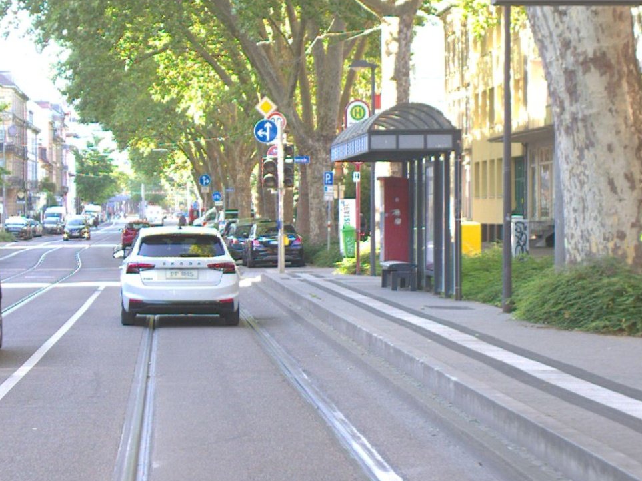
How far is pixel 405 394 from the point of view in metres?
19.1

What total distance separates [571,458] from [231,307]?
19803 mm

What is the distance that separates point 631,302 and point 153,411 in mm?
7888

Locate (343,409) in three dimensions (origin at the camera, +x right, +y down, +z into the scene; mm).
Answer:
(180, 1351, 18430)

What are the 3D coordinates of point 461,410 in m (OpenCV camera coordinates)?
(1.00, 1.21, 16.49)

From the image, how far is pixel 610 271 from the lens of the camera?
25.3 m

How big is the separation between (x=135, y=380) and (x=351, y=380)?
6.60ft

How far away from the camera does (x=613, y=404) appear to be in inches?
586

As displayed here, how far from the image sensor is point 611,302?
2477 cm

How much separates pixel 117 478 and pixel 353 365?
998 centimetres

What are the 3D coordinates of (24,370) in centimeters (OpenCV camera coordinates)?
(-295, 128, 2263)

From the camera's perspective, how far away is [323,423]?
17100mm

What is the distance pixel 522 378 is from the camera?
55.6 ft

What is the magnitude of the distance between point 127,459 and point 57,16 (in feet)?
197

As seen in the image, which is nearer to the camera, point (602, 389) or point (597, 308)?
point (602, 389)

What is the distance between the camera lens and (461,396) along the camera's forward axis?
1769 cm

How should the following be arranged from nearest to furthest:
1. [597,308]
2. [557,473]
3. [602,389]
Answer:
[557,473] → [602,389] → [597,308]

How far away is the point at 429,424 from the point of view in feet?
54.5

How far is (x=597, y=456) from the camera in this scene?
38.6 feet

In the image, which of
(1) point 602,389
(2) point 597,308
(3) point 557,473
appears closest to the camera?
(3) point 557,473

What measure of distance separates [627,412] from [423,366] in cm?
634
